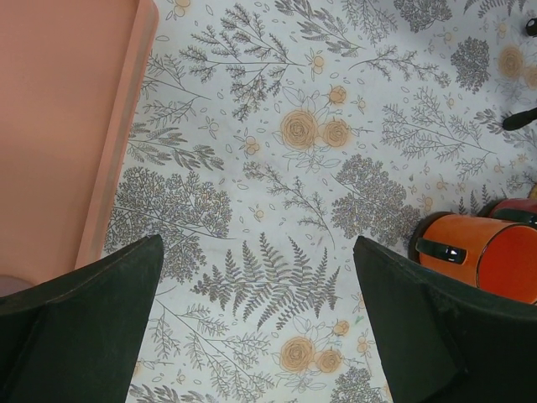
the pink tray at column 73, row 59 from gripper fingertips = 22.7 cm
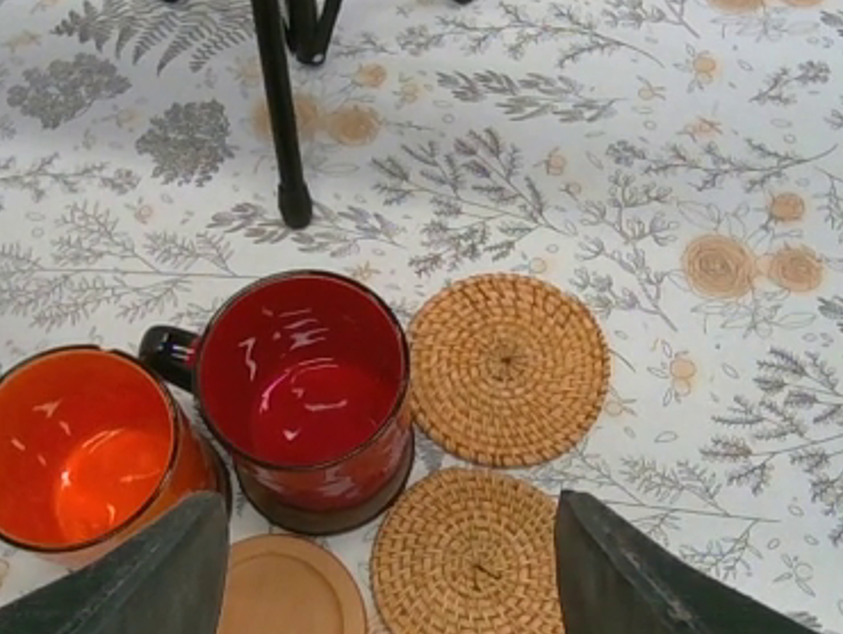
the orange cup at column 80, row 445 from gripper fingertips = 31.7 cm
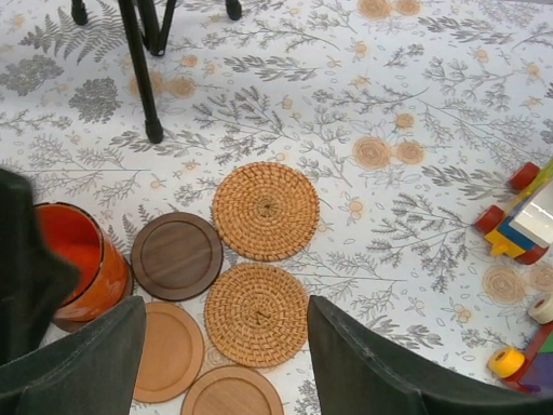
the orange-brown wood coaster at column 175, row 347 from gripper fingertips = 25.0 cm
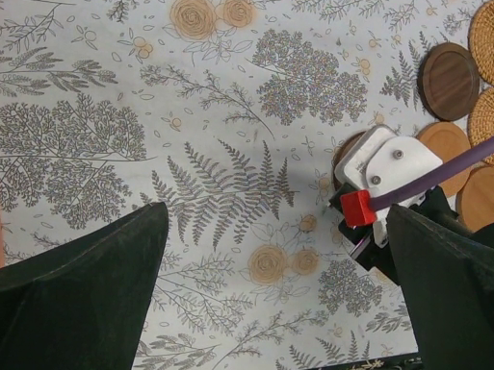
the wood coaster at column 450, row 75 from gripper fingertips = 36.6 cm
